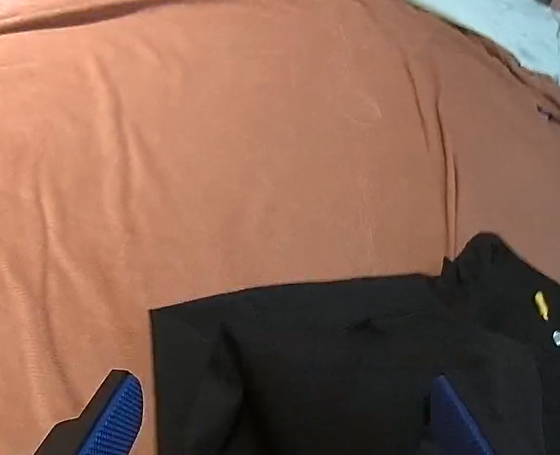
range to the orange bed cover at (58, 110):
287 mm
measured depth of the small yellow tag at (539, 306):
342 mm
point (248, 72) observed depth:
403 mm
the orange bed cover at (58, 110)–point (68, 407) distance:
206 mm
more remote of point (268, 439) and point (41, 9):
point (41, 9)
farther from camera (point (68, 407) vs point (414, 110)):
point (414, 110)
